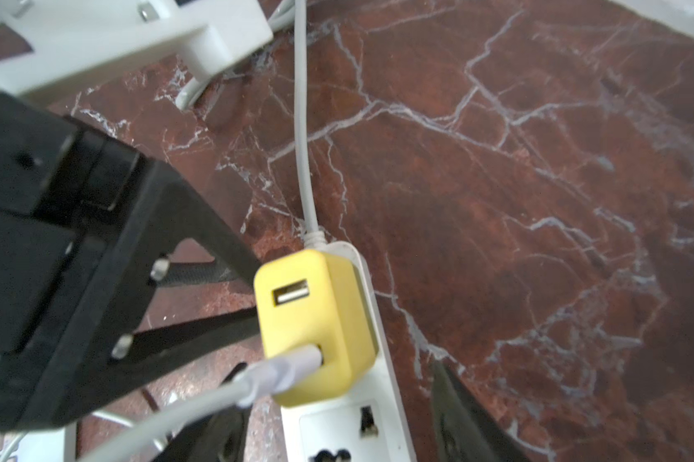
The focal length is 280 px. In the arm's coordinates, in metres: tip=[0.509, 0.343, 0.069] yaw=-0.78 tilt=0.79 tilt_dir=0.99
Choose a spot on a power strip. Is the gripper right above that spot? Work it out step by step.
Power strip: at (354, 426)
Spot straight below the gripper: (340, 374)
Offset right in the picture ≈ 0.001 m
Offset up in the picture ≈ -0.022 m
Picture right, in the arm's axes = (cos(yaw), sin(yaw)) = (cos(-0.78), sin(-0.78)) = (0.711, -0.703)
Picture up, in the arm's axes = (-sin(yaw), cos(yaw)) = (0.703, 0.711)
Move = offset right * picture right + offset up * picture up = 0.001 * (0.711, -0.703) + (-0.022) * (0.703, 0.711) = (-0.015, -0.016) m
New position = tip + move = (0.509, 0.343) + (-0.015, -0.016) = (0.494, 0.327) m
Distance to move = sqrt((-0.015)^2 + (-0.016)^2) = 0.022 m
Lined up (within 0.02 m)? 0.022 >= 0.02, so no
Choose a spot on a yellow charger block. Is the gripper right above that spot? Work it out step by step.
Yellow charger block: at (307, 287)
Spot straight below the gripper: (340, 374)
Offset right in the picture ≈ -0.007 m
Offset up in the picture ≈ 0.025 m
Picture right, in the arm's axes = (cos(yaw), sin(yaw)) = (cos(-0.78), sin(-0.78)) = (0.711, -0.703)
Picture up, in the arm's axes = (-sin(yaw), cos(yaw)) = (0.703, 0.711)
Move = offset right * picture right + offset up * picture up = -0.007 * (0.711, -0.703) + 0.025 * (0.703, 0.711) = (0.013, 0.023) m
New position = tip + move = (0.509, 0.343) + (0.013, 0.023) = (0.522, 0.366) m
Distance to move = sqrt(0.013^2 + 0.023^2) = 0.026 m
Lined up (within 0.02 m)? 0.026 >= 0.02, so no
